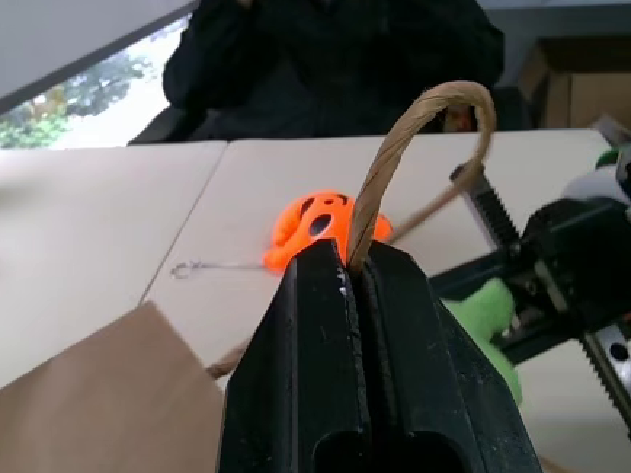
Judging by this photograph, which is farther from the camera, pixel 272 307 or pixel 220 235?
pixel 220 235

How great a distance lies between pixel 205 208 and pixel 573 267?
1.302 ft

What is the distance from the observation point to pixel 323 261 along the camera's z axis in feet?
0.274

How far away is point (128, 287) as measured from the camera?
1.452 feet

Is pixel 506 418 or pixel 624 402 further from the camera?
pixel 624 402

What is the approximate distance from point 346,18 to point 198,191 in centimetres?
46.6

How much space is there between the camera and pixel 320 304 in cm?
7.5

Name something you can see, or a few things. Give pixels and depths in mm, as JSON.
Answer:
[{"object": "person", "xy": [329, 18], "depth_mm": 899}]

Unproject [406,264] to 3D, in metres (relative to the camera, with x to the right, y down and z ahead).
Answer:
(0.013, 0.004, 0.082)

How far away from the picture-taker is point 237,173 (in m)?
0.609

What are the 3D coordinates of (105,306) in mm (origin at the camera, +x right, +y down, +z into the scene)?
(-157, 52, 424)

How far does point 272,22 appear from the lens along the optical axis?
2.975 ft

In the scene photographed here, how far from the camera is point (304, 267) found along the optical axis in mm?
82

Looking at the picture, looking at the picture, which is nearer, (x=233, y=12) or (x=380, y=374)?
(x=380, y=374)

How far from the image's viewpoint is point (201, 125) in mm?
1023

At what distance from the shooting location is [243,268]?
0.454 metres

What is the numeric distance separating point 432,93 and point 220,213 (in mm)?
453

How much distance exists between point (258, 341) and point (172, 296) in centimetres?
37.2
